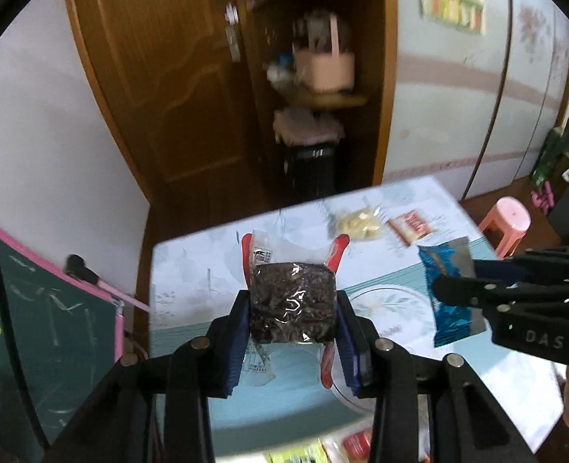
1. Estimate the true distance between the table at x=182, y=268 and the point at x=98, y=139. (Unit: m) Round it. Answer in JSON.
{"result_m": 1.07}
2. what is distance of the point at x=223, y=268 to the camera
(Unit: m) Round it. Answer in JSON.
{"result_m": 0.41}
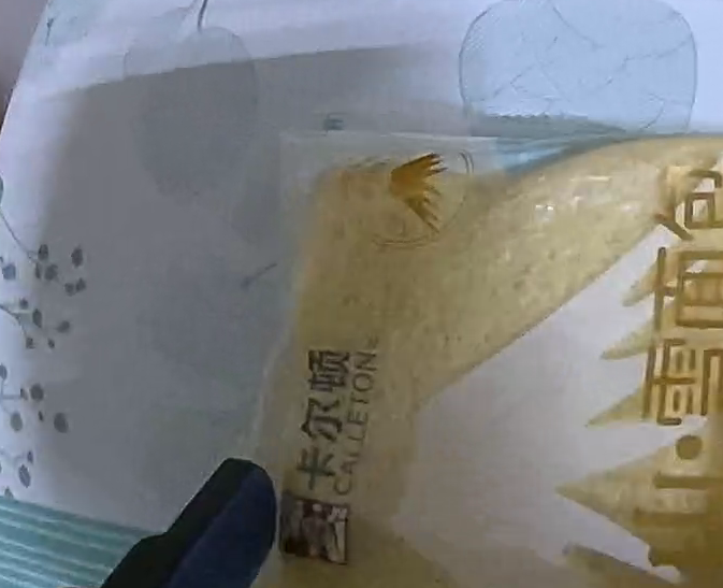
3. Estimate the true distance between the point at x=502, y=299 and the point at x=246, y=146. (Unit: m) Round it. Answer in JSON.
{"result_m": 0.09}
4. what is distance of the point at x=413, y=348 to the camera
(Unit: m) Round it. Answer in JSON.
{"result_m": 0.11}
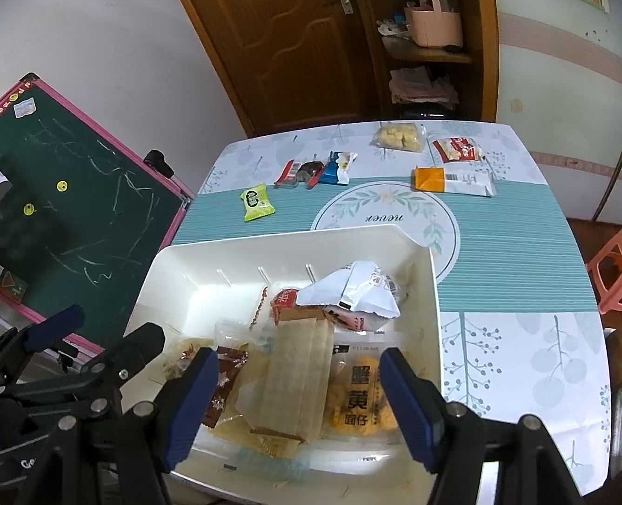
5. Estimate the true distance between the silver-white packet at x=354, y=291 and the white tray at x=186, y=282. (Unit: m) Round it. Answer in JSON.
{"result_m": 0.24}
6. what is distance of the silver-white packet at x=354, y=291 to the camera
(Unit: m) Round it. Answer in JSON.
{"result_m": 0.23}
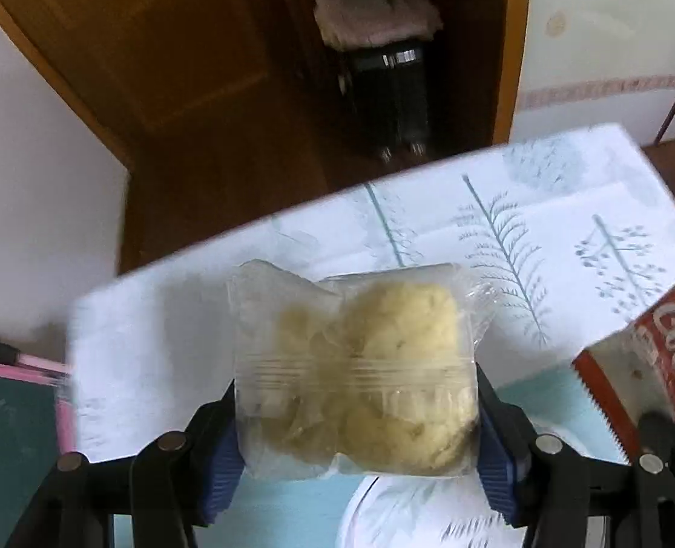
7. Estimate the true distance between the point at x=647, y=257 and the leaf-print tablecloth at x=539, y=228. (Unit: m) Round it. Answer in JSON.
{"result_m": 0.11}
8. what is distance of the leaf-print tablecloth at x=539, y=228 to the camera
(Unit: m) Round it. Answer in JSON.
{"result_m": 0.27}
